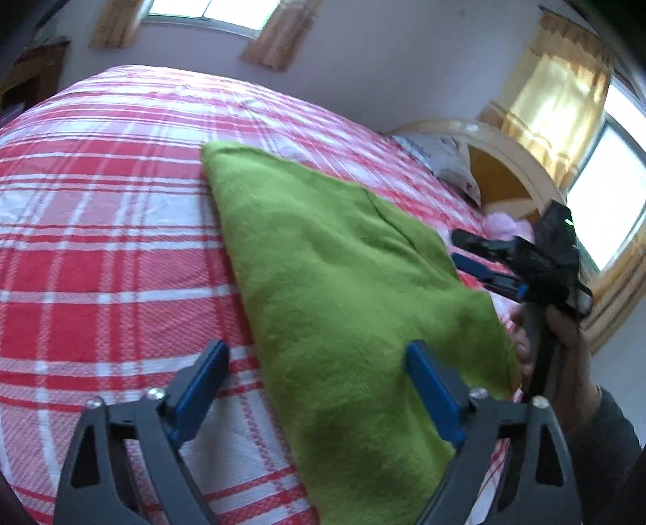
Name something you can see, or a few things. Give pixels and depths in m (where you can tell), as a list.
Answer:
- pillow (443, 161): 1.085 m
- curved headboard (504, 177): 1.038 m
- green fleecy garment (342, 282): 0.132 m
- red-and-white plaid bed cover (101, 242)

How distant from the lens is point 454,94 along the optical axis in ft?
4.028

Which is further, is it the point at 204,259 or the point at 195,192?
the point at 195,192

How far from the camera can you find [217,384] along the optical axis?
0.096 metres

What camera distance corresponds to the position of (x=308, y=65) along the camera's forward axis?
143.4cm

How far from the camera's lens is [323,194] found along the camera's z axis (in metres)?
0.207

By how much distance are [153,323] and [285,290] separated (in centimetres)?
7.2

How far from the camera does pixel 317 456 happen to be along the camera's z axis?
0.273 ft

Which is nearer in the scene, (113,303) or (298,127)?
(113,303)

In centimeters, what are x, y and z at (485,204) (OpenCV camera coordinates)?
(99.8, -41.4, 115.6)

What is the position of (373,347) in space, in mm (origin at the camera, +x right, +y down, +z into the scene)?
(27, 33, 108)

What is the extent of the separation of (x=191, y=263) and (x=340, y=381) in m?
0.111

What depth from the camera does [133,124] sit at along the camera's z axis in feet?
0.696

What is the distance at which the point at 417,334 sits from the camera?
13.0 centimetres

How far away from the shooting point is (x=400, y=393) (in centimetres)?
10.1

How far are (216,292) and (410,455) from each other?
5.24 inches

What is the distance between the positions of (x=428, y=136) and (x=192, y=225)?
1.704 metres

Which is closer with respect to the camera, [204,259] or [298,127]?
[204,259]
